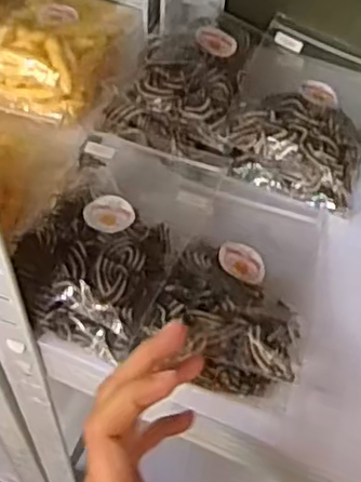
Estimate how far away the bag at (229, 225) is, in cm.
40.0
